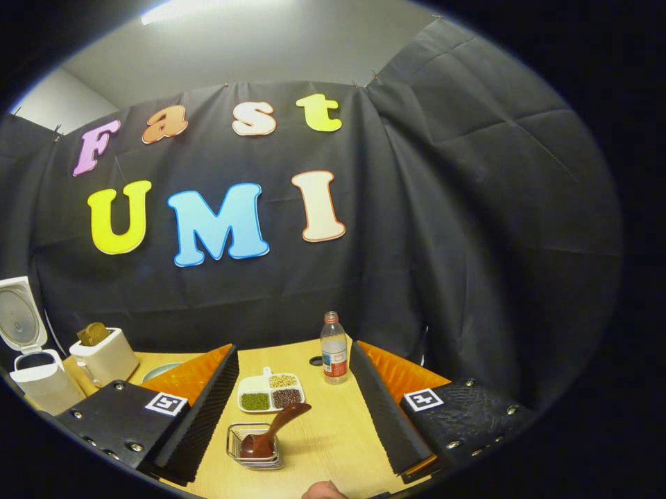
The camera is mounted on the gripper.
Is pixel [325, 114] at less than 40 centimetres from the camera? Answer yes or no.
No.
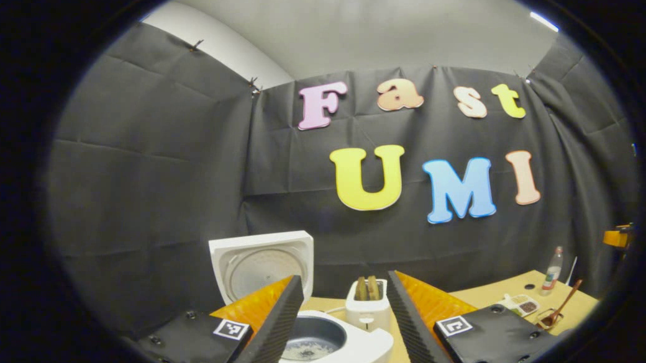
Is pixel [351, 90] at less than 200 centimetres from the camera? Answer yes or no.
Yes.
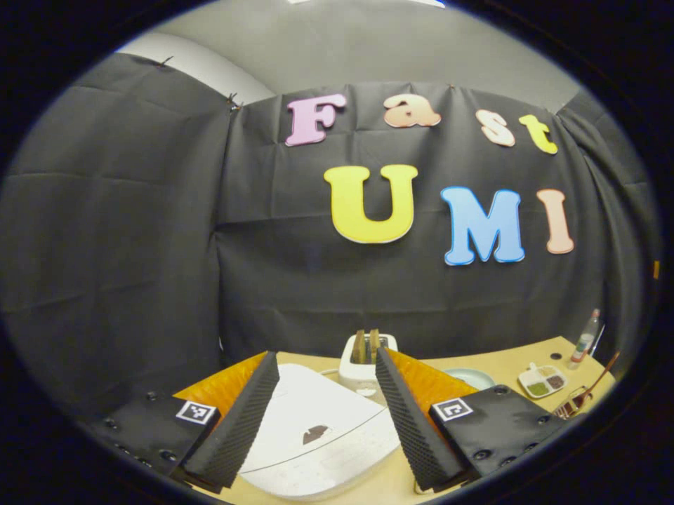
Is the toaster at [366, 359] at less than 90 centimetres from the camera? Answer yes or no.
Yes.
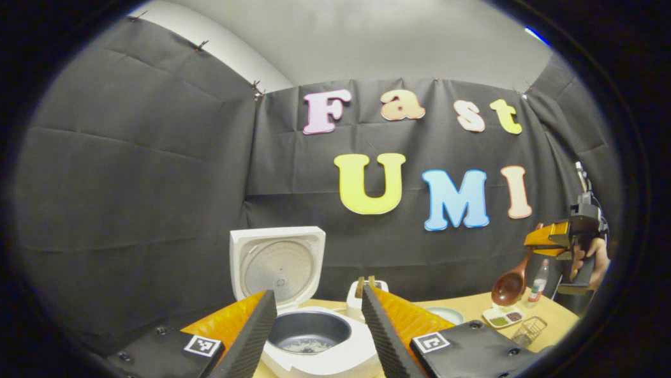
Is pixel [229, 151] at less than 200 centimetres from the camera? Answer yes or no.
Yes.
